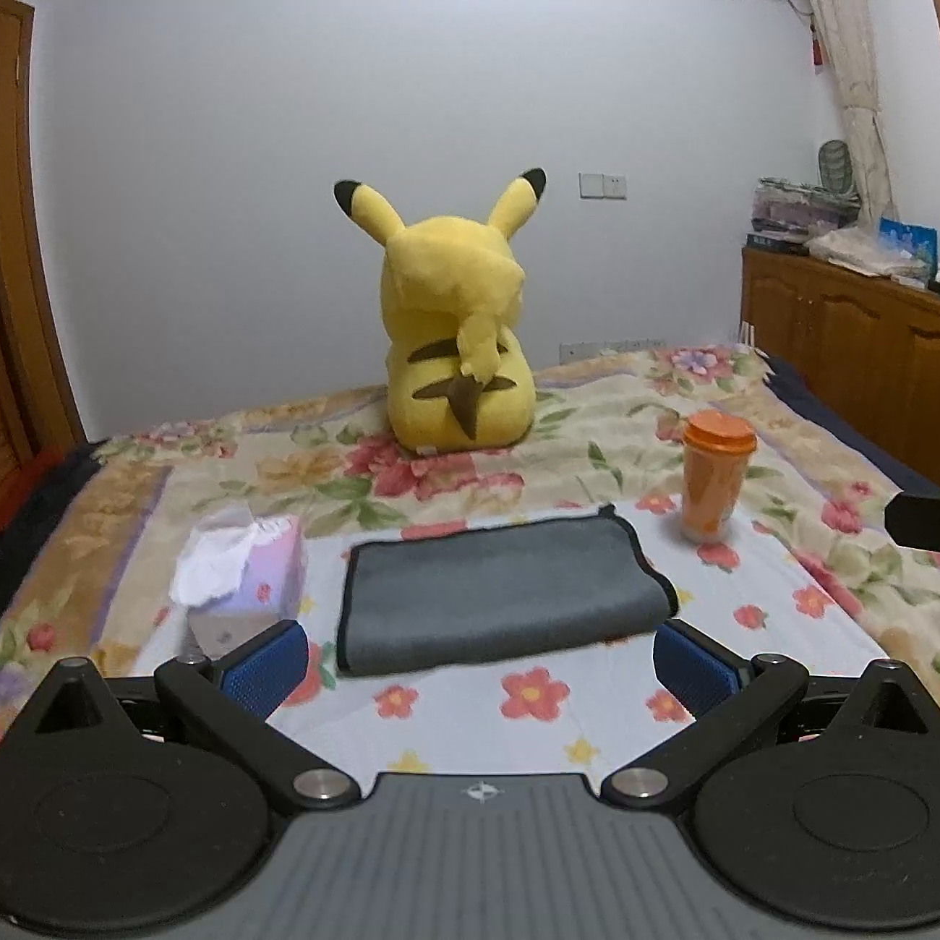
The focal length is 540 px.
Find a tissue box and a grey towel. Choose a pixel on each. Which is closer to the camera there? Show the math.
Tissue box: at (268, 595), depth ≈ 44.1 cm
Grey towel: at (481, 595), depth ≈ 49.8 cm
Depths: 44.1 < 49.8
Closer: tissue box
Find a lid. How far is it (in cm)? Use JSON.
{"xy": [718, 432], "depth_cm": 50.6}
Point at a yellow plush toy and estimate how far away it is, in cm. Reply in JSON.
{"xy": [461, 390], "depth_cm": 75.6}
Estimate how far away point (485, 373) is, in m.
0.756
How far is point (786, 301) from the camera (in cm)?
160.6
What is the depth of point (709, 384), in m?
1.047
